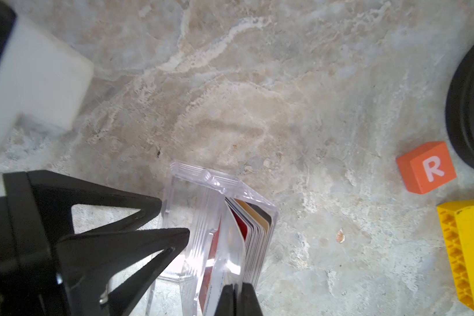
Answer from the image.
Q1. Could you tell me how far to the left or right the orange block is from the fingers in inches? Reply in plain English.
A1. From here, 6.0 in right.

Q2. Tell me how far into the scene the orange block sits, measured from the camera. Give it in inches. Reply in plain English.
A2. Estimated at 6.1 in.

